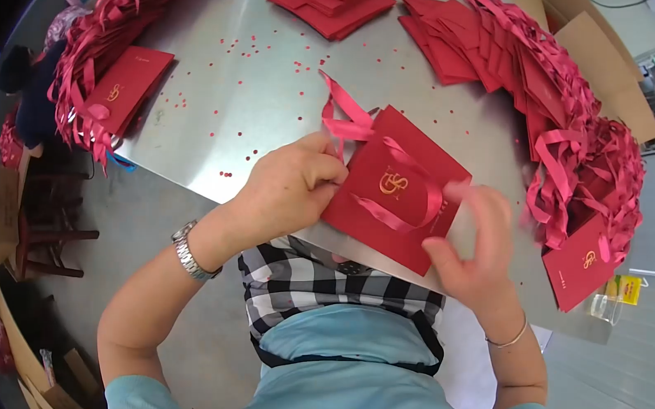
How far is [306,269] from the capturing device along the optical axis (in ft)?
1.508

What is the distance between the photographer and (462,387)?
97.7cm

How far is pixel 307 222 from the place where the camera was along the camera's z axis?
21.2cm

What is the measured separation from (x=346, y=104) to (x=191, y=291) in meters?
0.252

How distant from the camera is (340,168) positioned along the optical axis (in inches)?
9.13

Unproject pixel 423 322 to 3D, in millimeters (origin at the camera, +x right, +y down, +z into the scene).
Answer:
(166, 205, 383)

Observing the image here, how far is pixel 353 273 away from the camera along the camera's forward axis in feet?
1.546

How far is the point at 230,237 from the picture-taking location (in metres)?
0.192

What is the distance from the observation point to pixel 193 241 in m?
0.187

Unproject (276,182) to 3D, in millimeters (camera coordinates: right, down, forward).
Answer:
(-40, -18, 198)

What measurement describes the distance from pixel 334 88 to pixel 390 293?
0.366 m

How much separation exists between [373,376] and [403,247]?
0.536 ft

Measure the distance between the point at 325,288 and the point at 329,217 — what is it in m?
0.236

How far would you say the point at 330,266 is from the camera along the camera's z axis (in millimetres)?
477

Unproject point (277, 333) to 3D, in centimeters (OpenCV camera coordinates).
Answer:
(-8.7, 21.4, 37.8)

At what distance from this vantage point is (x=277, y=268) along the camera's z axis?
17.56 inches
